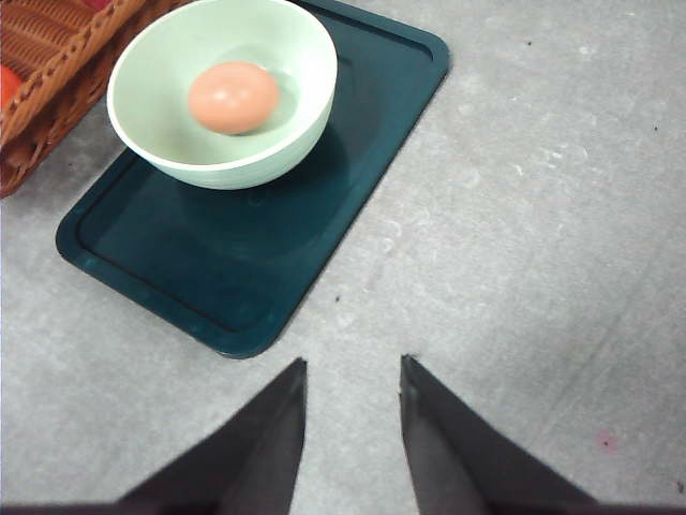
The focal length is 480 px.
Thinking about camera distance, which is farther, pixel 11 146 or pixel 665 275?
pixel 11 146

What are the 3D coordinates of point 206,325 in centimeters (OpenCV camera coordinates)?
(-8.3, 3.9, 27.5)

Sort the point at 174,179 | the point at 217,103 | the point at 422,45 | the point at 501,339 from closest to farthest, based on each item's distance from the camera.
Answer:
the point at 501,339
the point at 217,103
the point at 174,179
the point at 422,45

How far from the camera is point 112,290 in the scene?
29.8 cm

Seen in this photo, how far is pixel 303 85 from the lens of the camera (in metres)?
0.316

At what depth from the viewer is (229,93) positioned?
29.2 cm

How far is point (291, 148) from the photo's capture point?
0.871ft

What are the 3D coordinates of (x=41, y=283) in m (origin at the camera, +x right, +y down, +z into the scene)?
(-0.193, 0.017, 0.303)

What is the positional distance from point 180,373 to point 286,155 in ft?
0.447

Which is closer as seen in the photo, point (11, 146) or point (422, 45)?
point (11, 146)

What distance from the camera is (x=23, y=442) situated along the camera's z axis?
10.37 inches

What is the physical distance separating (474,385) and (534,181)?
137mm

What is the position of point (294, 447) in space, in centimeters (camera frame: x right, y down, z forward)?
(-1.2, 4.1, 10.3)

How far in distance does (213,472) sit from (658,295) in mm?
280

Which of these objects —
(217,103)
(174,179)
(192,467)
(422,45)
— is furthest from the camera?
(422,45)

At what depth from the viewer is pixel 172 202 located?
1.040 feet

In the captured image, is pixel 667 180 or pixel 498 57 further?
pixel 498 57

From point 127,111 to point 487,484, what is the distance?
0.288m

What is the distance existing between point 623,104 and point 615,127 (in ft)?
0.068

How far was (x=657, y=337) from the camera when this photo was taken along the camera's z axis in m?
0.266

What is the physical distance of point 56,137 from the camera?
13.44 inches

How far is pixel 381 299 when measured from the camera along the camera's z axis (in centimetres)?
28.5

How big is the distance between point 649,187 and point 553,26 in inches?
5.77
